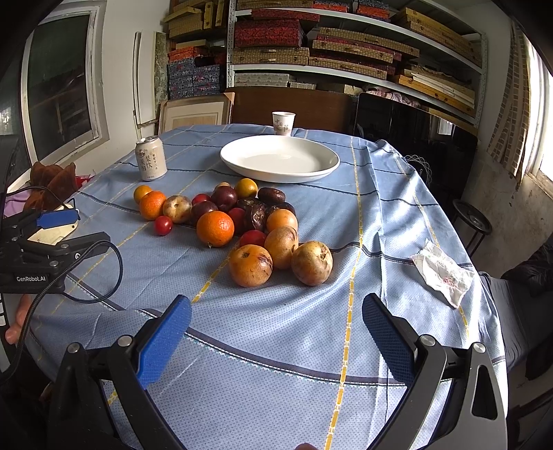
### What's the distance between the crumpled tissue at pixel x=443, y=273 and the blue checked tablecloth at pixel x=276, y=363? Round it. Say it as you would aloud.
Twenty-five centimetres.

### Tell me the distance from the camera to the crumpled tissue at pixel x=443, y=273. Round it. Say it as you would aloud.
Twenty-two centimetres.

### Which is closer: the spot at pixel x=220, y=56, the blue checked tablecloth at pixel x=276, y=363?
The blue checked tablecloth at pixel x=276, y=363.

### Seen from the camera, which is farther off, the spot at pixel x=335, y=359 or the spot at pixel x=376, y=155?
The spot at pixel x=376, y=155.

### how far is it the spot at pixel x=410, y=145 to the spot at pixel x=221, y=248
Round it. Say it as you would aloud.
One hundred forty-one centimetres.

### I want to know how far the spot at pixel x=335, y=359 is from the spot at pixel x=376, y=155. Round it. Say it as you would aloud.
Fifty-nine centimetres.

### The spot at pixel x=410, y=145 and the spot at pixel x=316, y=249: which is further from the camera?
The spot at pixel x=410, y=145.

